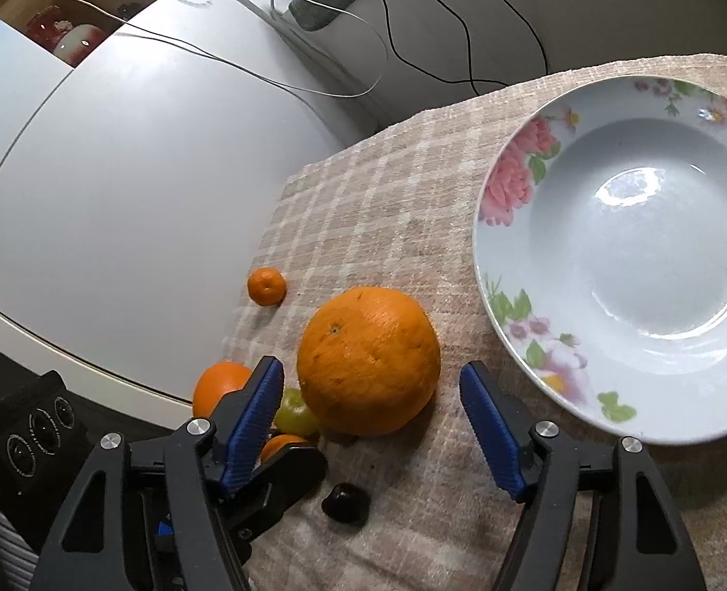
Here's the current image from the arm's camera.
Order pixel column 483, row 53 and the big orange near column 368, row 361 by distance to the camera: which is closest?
Going with the big orange near column 368, row 361.
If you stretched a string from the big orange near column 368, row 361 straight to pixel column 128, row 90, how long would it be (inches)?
That's roughly 18.4 in.
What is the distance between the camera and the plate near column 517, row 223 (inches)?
Maybe 5.4 in.
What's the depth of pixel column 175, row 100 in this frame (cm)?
Close to 33.4 cm.
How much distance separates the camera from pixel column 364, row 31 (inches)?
The depth is 15.8 in.
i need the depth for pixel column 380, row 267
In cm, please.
22.7 cm, roughly.
